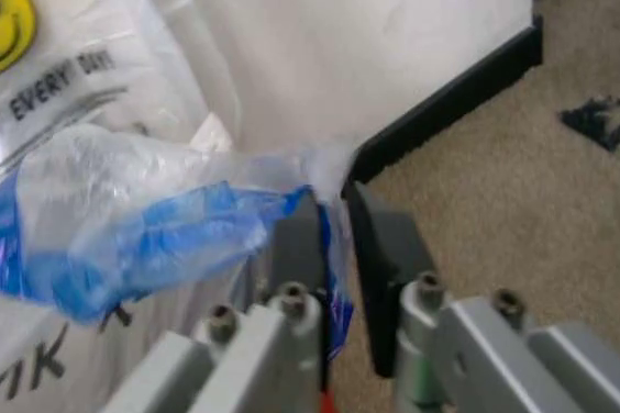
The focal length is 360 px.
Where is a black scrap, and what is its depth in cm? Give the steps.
Pixel: (588, 120)
Endpoints: (588, 137), (612, 98)
Apparent span = √((612 − 588)² + (137 − 98)²) = 46 px
Actual span ≈ 5.0 cm
Depth = focal length × actual span ÷ apparent span = 360 × 5.0 ÷ 46 = 39.1 cm
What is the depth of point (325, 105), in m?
0.444
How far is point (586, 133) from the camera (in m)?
0.400
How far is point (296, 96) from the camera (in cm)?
42.8
